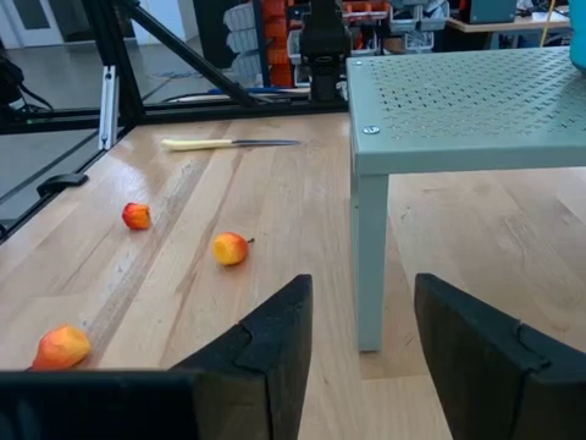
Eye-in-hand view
Q1. Which is the more faraway one, point [388, 278] or the stand at [368, 269]?
A1. point [388, 278]

Q2. Which is the more faraway one, point [128, 191] or point [37, 315]?
A2. point [128, 191]

Q3. Which is the more faraway one, point [520, 153] or point [220, 25]?
A3. point [220, 25]

Q4. Which is the more faraway one, point [14, 150] or point [416, 122]?
A4. point [14, 150]

